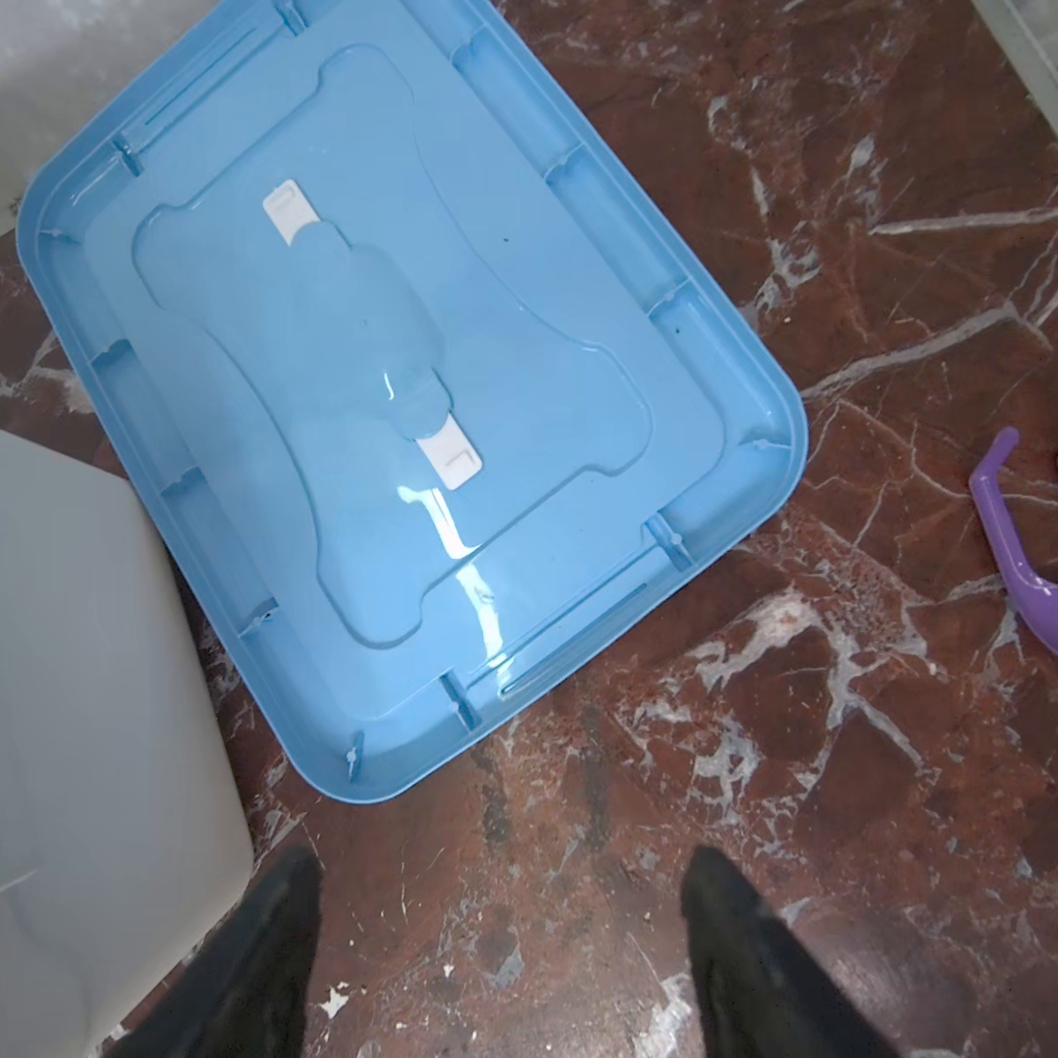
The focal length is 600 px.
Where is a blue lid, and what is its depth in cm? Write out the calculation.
Pixel: (454, 416)
Edge pixels: (157, 64), (599, 649)
Apparent size = √((599 − 157)² + (649 − 64)²) = 733 px
Actual size ≈ 34.3 cm
Distance = focal length × actual size ÷ apparent size = 600 × 34.3 ÷ 733 = 28.1 cm
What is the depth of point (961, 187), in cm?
24.3
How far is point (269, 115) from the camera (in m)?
0.295
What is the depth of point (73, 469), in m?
0.239
